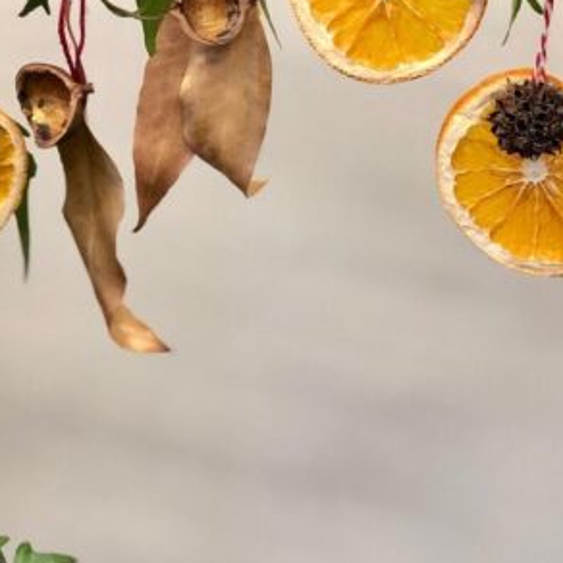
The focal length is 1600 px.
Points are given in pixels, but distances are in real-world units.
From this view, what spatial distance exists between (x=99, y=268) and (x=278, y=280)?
0.30 m

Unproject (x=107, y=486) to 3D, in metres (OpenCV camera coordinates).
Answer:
(-0.14, 0.16, 1.26)

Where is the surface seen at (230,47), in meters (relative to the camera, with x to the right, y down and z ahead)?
(-0.03, -0.12, 0.81)

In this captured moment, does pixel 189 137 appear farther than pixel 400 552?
No

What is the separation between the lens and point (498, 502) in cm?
114

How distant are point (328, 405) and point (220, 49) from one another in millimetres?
423

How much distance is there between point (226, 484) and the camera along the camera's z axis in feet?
4.01

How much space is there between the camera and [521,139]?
0.76 m

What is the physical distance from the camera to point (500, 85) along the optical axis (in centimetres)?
78

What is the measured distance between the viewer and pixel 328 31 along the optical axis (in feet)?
2.56

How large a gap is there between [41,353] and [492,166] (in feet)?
1.91

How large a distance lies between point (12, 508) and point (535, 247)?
0.65m

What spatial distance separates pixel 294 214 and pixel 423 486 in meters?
0.22

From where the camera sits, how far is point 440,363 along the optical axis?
3.74ft

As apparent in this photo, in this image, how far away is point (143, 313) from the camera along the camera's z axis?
123 centimetres

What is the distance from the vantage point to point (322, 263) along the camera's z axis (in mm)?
1166

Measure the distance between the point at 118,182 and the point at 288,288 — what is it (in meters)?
0.30

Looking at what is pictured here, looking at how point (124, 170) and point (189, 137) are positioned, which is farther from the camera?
point (124, 170)

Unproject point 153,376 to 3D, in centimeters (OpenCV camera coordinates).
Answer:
(-10, 7, 124)

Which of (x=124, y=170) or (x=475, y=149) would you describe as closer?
(x=475, y=149)

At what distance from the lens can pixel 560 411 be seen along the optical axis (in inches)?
43.8
